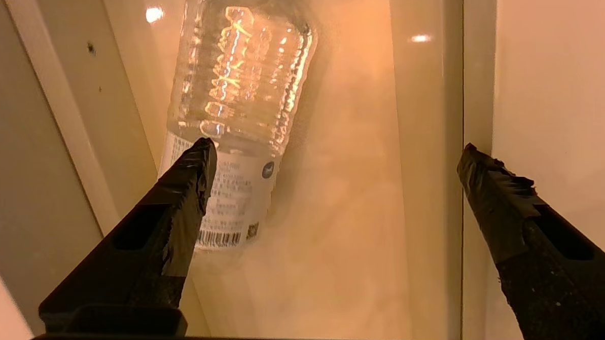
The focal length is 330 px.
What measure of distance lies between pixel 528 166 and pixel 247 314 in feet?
0.814

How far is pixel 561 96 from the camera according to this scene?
0.117 m

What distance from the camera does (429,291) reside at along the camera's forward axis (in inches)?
10.04

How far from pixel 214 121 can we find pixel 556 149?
0.155 m

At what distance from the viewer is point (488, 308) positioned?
0.455 ft

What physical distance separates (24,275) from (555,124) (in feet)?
0.704

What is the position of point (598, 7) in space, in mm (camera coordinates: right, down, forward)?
(103, -57, 110)

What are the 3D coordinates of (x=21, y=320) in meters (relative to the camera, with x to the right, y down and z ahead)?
(-0.108, 0.058, 0.126)

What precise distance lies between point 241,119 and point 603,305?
156mm

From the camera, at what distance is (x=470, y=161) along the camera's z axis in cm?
12.0

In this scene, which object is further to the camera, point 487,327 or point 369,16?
point 369,16

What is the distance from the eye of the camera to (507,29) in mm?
109

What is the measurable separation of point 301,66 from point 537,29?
0.111 meters

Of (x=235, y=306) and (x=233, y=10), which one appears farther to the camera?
(x=235, y=306)

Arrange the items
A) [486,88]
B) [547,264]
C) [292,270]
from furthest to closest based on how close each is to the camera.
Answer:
[292,270], [486,88], [547,264]

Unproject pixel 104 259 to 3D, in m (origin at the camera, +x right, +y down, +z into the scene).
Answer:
(-0.042, 0.019, 0.069)

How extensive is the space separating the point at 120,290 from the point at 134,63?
0.184 metres

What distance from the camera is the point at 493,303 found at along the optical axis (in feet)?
0.450

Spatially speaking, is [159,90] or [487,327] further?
[159,90]

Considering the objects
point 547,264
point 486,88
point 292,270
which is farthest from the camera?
point 292,270

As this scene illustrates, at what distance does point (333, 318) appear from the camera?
0.296 metres

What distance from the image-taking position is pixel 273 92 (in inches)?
7.09

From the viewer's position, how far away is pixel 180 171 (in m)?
0.103
